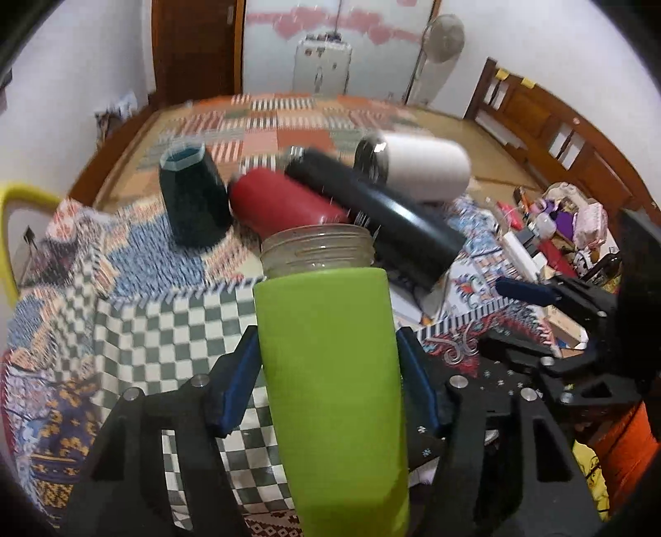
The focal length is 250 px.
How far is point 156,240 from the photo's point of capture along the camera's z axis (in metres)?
0.233

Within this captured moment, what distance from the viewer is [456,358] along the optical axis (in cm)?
19.1

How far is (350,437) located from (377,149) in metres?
0.252

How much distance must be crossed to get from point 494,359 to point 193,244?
0.901 ft

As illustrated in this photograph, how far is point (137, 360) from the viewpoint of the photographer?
15.5 centimetres

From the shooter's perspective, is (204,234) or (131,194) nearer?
(204,234)

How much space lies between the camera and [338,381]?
0.290 feet

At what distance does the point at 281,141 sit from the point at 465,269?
699 millimetres

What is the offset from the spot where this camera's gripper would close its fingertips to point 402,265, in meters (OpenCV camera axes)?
(0.062, -0.035, 0.084)

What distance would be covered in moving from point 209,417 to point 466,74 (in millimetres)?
2105

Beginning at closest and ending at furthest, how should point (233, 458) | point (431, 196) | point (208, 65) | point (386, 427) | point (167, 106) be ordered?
point (386, 427)
point (233, 458)
point (431, 196)
point (208, 65)
point (167, 106)

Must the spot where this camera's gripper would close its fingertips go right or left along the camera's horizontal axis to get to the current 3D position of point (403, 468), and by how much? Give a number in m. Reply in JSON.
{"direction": "right", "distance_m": 0.034}

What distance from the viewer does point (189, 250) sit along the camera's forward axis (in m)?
0.230

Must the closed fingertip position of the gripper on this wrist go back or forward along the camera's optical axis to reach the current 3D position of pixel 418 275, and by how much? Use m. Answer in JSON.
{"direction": "forward", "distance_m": 0.077}

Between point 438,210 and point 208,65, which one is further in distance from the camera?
point 208,65

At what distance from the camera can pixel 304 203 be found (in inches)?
7.94

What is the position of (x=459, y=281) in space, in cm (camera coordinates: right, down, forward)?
(13.8, 1.7, 24.7)

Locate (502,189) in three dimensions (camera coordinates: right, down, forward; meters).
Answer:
(0.692, -0.308, 0.817)

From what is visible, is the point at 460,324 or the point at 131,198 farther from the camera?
the point at 131,198

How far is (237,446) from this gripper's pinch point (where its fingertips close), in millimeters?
110

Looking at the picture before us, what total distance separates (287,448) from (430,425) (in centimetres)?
6.3

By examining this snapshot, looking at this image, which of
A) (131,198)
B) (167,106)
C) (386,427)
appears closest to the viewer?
(386,427)

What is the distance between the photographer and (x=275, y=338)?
0.313ft

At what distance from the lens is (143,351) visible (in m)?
0.161

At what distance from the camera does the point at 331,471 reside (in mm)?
79

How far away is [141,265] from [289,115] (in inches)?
35.52

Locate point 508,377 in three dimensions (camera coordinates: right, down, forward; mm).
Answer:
(170, 107, 181)
